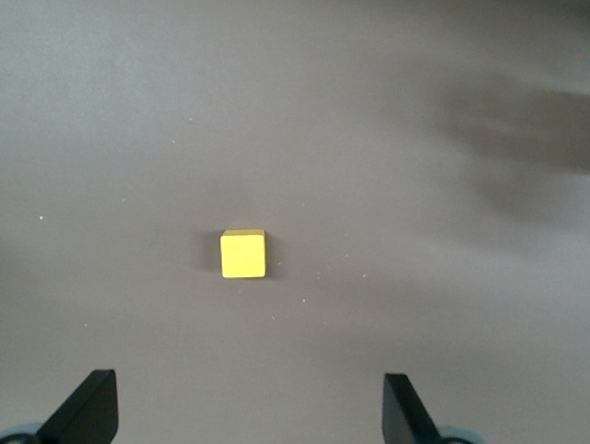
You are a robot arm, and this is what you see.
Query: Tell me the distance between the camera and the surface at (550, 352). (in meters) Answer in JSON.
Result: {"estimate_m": 0.614}
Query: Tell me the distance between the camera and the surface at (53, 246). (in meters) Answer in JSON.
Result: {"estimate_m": 0.561}
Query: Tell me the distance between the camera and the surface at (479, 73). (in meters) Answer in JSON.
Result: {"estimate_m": 0.561}
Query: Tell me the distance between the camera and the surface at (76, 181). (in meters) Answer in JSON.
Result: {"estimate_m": 0.553}
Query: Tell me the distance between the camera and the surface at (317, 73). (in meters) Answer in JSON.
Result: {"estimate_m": 0.551}
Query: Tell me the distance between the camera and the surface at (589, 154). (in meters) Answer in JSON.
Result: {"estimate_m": 0.581}
